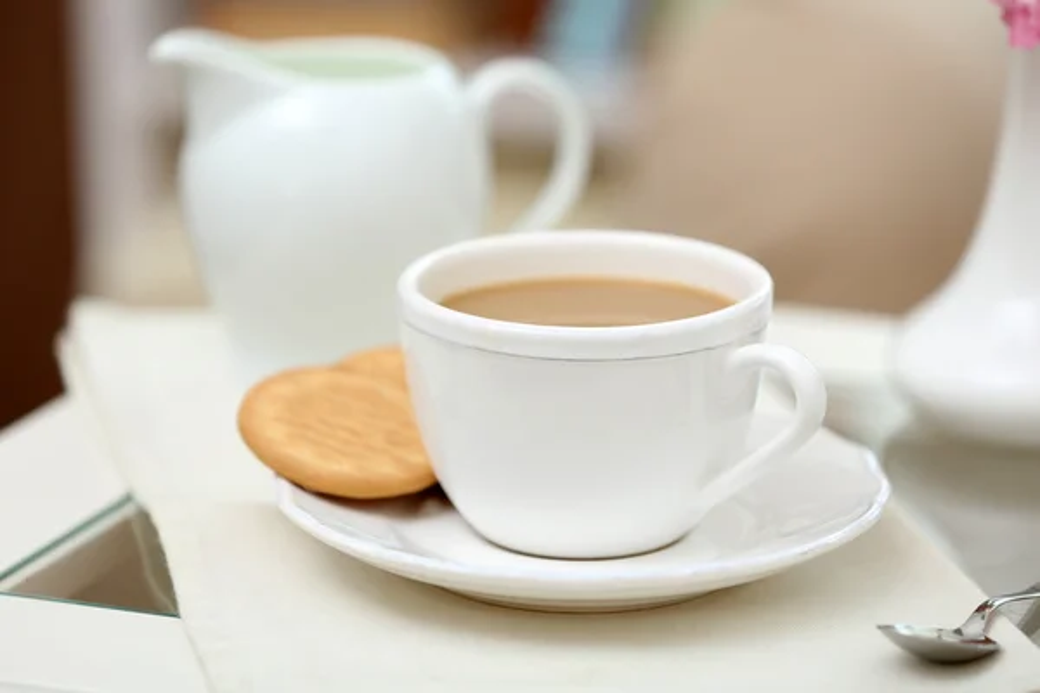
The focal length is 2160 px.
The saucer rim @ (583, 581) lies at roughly 19.3in from the camera.
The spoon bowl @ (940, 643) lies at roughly 19.3in from the camera.
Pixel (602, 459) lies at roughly 20.1in from the camera.
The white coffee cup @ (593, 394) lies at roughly 19.9in from the camera.
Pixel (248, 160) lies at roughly 26.0in from the camera.
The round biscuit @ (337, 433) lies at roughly 22.2in from the camera.
